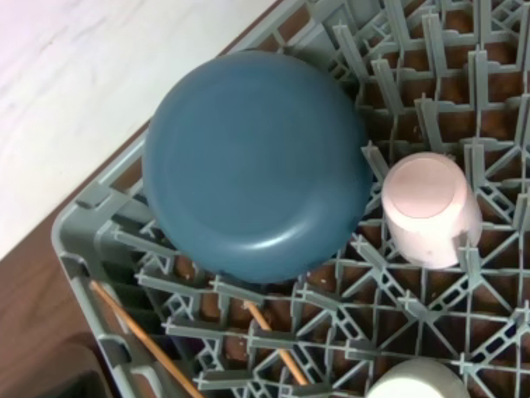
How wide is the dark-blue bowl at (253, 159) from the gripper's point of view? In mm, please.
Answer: 182 mm
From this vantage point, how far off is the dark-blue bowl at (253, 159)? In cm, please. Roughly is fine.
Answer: 35 cm
